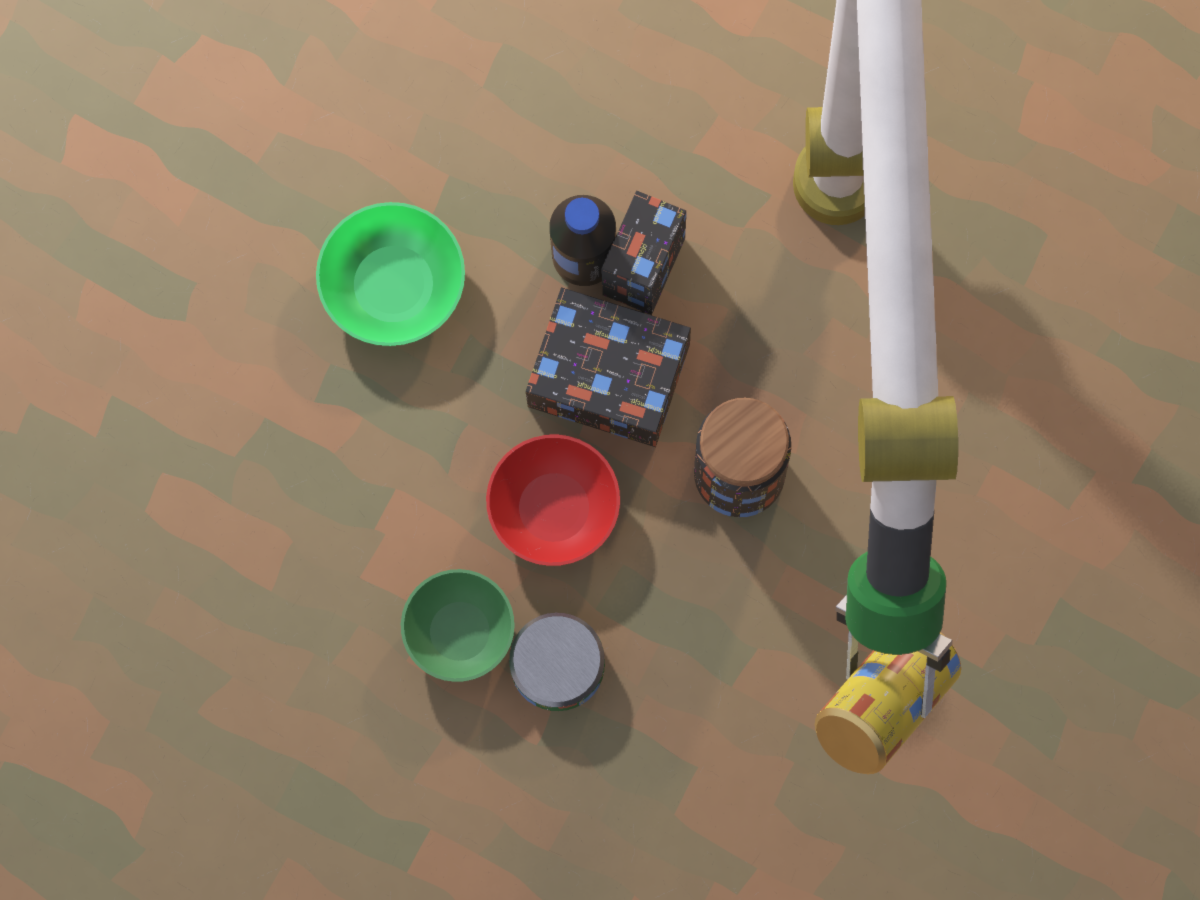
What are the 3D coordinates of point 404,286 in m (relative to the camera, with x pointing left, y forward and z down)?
(0.181, 2.816, -0.151)

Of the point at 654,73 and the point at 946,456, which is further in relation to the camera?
the point at 654,73

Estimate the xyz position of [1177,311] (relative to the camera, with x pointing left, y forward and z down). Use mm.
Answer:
(-532, 2806, -128)

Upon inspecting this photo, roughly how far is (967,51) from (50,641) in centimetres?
101.2

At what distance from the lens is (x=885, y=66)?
2232mm

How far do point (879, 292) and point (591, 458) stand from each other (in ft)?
1.925

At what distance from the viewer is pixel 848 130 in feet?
8.647

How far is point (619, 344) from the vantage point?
2.742 meters

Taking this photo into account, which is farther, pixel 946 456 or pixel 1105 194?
pixel 1105 194

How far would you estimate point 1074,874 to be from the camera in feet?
8.839

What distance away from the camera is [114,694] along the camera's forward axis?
274.0 cm

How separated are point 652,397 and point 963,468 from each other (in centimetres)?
29.5

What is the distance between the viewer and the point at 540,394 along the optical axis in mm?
2733

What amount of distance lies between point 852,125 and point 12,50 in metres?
0.819

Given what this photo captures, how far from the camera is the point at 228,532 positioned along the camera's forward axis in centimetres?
277.1

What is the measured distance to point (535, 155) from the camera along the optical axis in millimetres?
2847
